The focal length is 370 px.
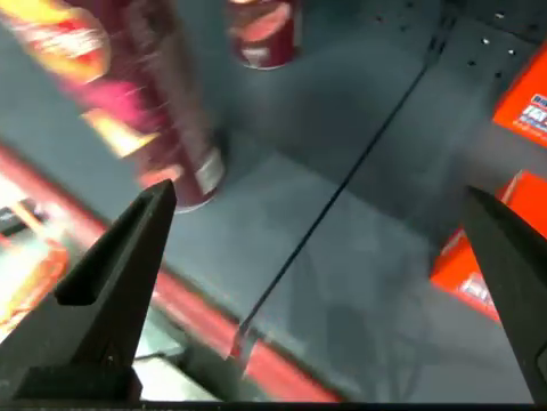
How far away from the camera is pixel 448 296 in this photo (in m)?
0.27

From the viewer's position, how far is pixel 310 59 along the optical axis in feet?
1.20

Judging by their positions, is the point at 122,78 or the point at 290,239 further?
the point at 290,239

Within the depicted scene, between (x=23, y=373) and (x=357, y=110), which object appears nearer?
(x=23, y=373)

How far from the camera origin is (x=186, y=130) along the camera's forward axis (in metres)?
0.23

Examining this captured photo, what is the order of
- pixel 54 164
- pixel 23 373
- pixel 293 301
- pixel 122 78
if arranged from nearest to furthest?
pixel 23 373, pixel 122 78, pixel 293 301, pixel 54 164

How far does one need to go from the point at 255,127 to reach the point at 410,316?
0.663 ft

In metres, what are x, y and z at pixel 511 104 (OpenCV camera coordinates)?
(0.197, -0.084, 0.298)

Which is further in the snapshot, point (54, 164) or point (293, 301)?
point (54, 164)

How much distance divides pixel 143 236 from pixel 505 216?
9.8 cm

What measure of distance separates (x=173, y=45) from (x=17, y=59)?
0.981ft

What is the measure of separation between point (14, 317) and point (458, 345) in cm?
136.5

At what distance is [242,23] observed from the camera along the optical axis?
31.8 centimetres

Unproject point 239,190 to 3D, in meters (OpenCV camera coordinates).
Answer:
(-0.027, -0.013, 0.311)

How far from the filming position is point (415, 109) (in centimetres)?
33.9

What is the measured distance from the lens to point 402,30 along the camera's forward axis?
341 millimetres

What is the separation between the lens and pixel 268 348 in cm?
26.0

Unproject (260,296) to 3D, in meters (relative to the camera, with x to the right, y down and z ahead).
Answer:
(-0.009, 0.065, 0.272)

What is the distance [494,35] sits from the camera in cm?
29.8

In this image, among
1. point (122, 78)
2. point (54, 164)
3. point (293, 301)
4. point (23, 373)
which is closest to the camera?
point (23, 373)

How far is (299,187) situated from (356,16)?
18.5cm

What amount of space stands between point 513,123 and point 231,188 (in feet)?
0.81

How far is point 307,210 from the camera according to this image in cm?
30.0
